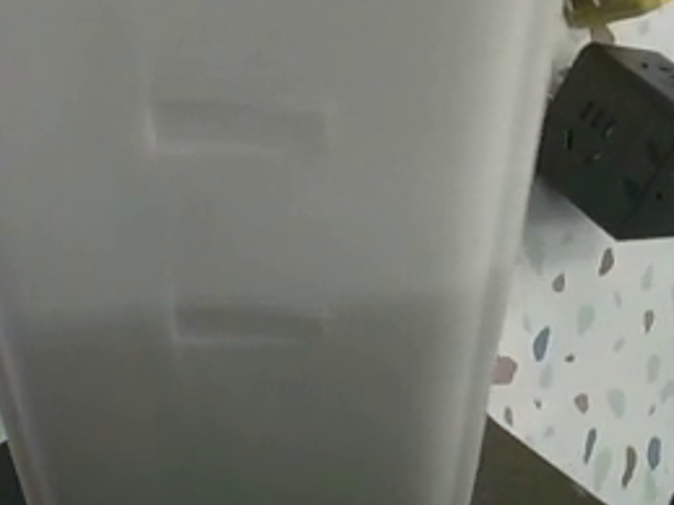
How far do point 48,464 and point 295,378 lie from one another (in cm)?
2.0

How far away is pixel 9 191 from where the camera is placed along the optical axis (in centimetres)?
6.0

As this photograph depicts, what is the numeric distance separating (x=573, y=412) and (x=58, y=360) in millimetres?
415

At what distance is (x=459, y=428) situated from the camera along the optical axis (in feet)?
0.248

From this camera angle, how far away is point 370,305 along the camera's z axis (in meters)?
0.067

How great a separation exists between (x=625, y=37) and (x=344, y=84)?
47.1 centimetres

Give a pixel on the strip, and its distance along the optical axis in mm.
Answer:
(219,71), 57 mm

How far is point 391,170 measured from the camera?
6.1 centimetres

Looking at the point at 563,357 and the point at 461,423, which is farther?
the point at 563,357

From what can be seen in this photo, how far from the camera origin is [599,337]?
473 mm

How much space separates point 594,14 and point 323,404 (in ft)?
1.332

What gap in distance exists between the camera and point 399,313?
6.8cm

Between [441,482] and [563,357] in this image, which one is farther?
[563,357]

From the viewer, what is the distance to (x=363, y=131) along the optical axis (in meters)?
0.060

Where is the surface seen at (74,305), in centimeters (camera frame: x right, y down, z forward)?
(-1.7, 0.3, 6.5)

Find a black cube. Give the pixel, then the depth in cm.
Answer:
(649, 136), 39.5 cm

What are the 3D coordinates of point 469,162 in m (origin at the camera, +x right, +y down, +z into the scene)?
(0.008, -0.005, 0.061)

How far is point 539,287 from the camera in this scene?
1.459 ft
